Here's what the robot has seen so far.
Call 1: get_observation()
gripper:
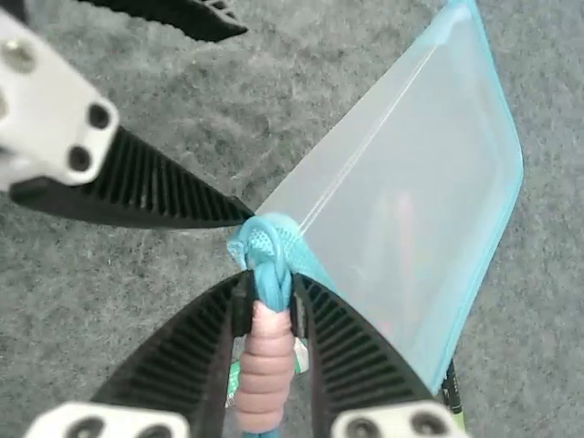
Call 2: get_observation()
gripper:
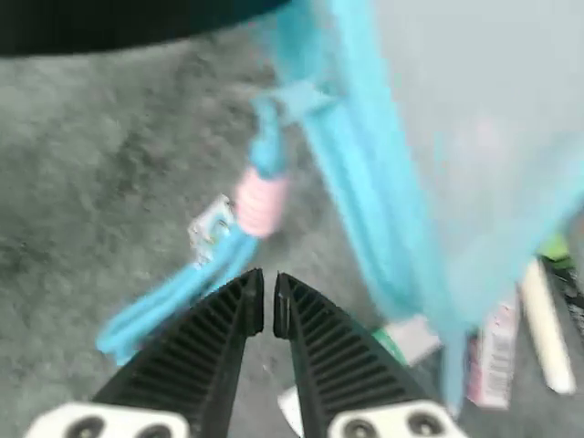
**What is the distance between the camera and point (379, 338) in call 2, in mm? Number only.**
191

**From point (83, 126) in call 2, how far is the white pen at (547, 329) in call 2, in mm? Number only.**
244

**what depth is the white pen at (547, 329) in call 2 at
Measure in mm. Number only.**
208

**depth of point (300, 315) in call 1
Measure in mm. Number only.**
117

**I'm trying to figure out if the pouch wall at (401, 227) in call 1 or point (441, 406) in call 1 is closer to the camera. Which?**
point (441, 406) in call 1

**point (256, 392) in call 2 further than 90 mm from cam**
yes

